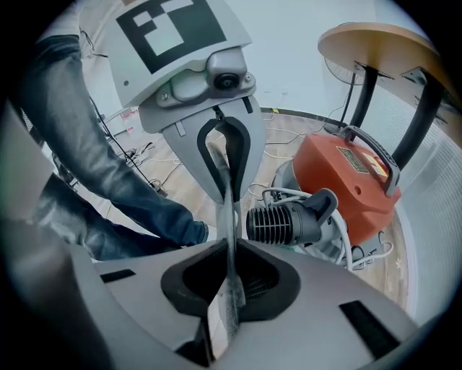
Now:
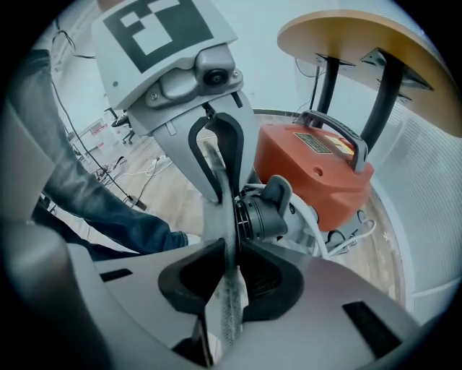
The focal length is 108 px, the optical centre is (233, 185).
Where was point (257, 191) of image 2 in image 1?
[297, 198]
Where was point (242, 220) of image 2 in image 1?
[284, 222]
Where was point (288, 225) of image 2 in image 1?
[322, 234]
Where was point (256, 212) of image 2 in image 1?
[298, 218]
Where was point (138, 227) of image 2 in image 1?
[164, 213]
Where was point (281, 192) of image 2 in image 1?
[326, 203]
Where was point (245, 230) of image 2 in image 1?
[285, 233]
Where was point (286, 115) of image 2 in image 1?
[317, 120]
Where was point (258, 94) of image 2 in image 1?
[291, 94]
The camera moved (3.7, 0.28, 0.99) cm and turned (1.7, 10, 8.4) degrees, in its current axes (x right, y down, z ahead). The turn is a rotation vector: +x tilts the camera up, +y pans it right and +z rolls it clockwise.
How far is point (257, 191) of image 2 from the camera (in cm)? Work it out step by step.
Match in image 1: (297, 198)
Lens distortion: too large to triangulate
Depth by eye ≈ 14.6 cm
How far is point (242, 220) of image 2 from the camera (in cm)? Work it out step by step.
Match in image 1: (284, 222)
Lens distortion: too large to triangulate
Depth by eye ≈ 11.8 cm
